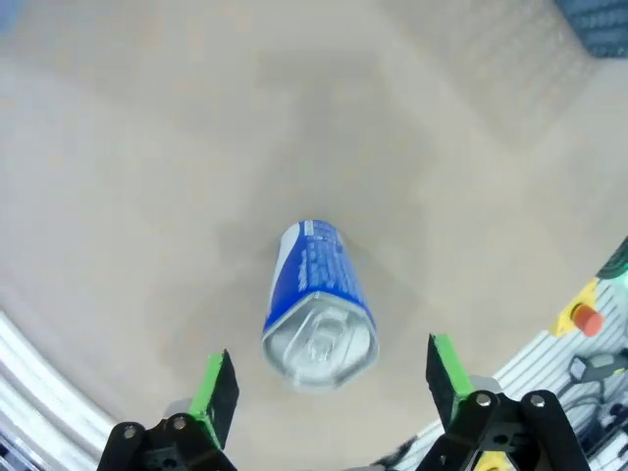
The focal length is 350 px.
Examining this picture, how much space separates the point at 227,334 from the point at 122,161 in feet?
0.552

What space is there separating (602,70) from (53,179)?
1.678 ft

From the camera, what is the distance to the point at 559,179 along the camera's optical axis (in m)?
0.264

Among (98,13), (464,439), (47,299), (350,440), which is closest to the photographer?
(464,439)

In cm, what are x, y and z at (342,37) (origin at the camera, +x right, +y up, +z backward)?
(1.5, 15.4, -22.0)

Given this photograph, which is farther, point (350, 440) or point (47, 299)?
point (350, 440)

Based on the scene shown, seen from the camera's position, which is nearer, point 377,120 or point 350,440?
point 377,120

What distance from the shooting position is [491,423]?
0.085m

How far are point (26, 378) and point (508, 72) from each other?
58.4 centimetres

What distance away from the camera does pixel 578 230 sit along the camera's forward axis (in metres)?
0.282

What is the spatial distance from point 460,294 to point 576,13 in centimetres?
28.2

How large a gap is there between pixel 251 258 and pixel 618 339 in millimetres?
688

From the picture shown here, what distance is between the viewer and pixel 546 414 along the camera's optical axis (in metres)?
0.080

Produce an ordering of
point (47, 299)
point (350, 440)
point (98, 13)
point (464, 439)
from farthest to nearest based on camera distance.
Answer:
1. point (350, 440)
2. point (47, 299)
3. point (98, 13)
4. point (464, 439)

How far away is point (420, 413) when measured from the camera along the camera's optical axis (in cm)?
34.0

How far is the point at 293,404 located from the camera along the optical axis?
325 millimetres

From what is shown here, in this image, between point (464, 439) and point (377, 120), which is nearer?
point (464, 439)

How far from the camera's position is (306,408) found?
12.89 inches

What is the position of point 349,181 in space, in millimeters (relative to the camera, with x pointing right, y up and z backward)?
(21, 54, -257)

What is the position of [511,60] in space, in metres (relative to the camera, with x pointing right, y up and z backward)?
(0.154, 0.156, -0.228)

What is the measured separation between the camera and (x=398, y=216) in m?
0.268

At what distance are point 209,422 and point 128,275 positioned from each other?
0.216 metres

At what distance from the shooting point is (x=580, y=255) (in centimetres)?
29.2
